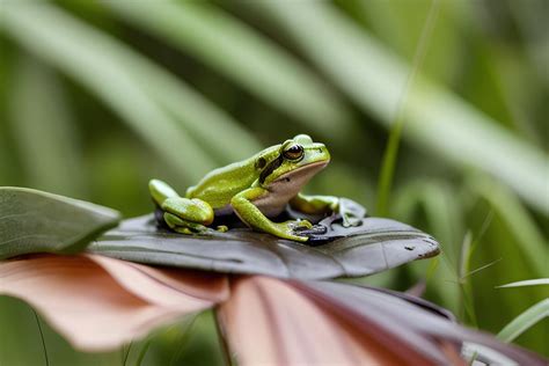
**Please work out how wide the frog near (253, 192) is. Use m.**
0.019

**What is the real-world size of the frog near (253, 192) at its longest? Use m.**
0.044

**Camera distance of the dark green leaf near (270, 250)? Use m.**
0.249

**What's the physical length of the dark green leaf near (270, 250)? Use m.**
0.076

